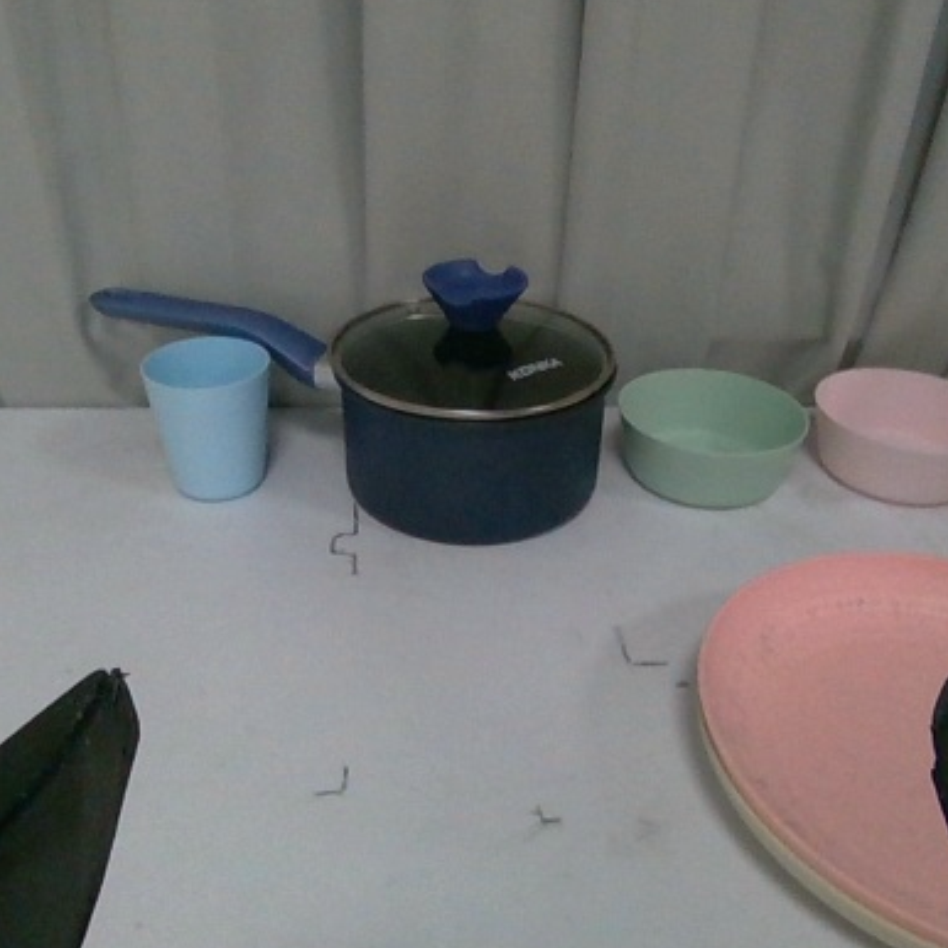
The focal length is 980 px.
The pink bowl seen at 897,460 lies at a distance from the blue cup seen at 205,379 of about 42.9 cm.
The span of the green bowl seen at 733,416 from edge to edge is 11.2 cm.
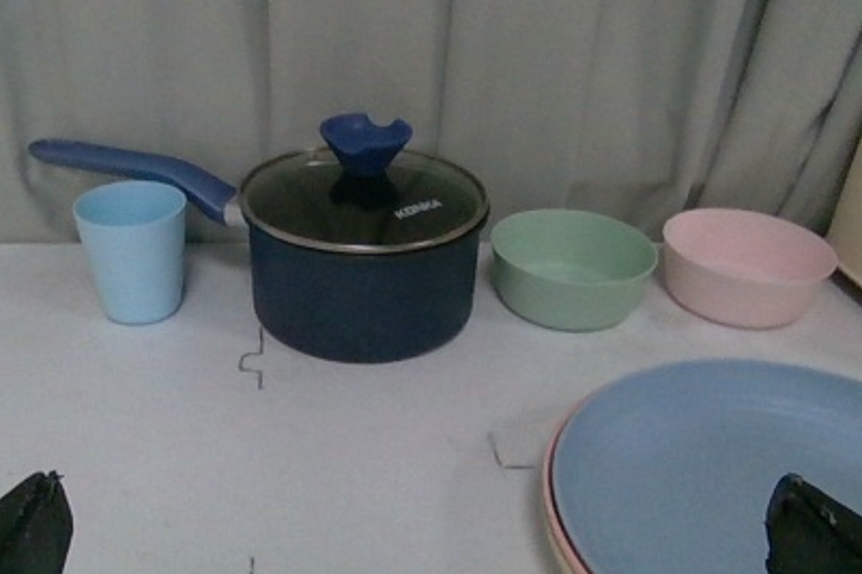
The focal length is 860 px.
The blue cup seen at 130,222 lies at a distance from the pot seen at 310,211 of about 14.2 cm.
